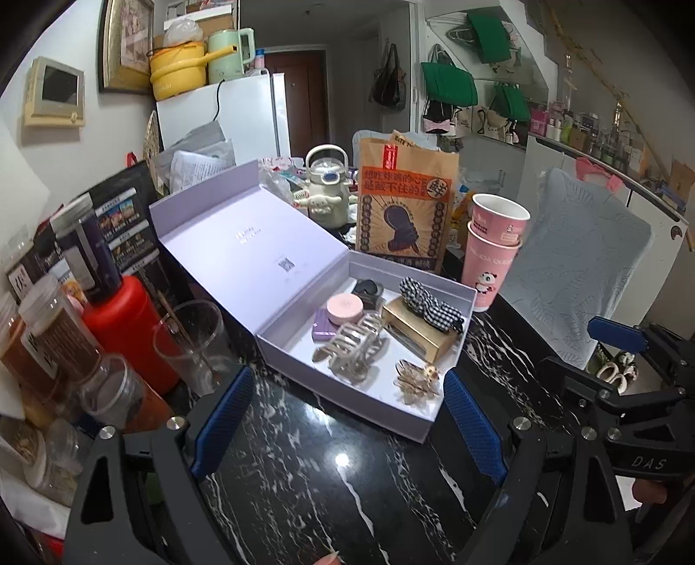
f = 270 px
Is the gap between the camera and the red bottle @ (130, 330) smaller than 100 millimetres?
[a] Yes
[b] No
b
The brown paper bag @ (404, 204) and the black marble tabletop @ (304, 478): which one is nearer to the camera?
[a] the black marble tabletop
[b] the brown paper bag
a
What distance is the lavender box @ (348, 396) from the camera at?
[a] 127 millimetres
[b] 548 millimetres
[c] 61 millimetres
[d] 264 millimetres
d
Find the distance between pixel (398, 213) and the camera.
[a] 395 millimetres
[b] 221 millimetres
a
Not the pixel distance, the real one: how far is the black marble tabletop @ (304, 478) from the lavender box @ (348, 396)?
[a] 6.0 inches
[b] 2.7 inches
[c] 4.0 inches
c
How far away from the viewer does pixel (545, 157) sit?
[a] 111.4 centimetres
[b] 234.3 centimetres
a
